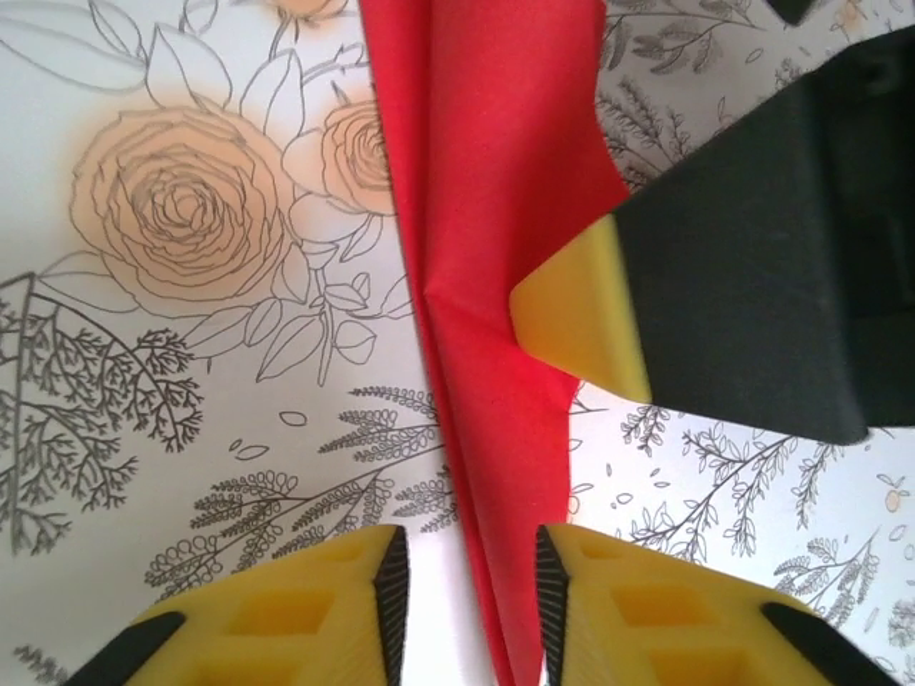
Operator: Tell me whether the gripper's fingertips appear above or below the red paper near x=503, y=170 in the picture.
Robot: below
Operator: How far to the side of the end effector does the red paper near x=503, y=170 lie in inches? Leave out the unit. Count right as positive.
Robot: 0.3
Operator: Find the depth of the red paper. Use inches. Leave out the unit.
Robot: 5.0
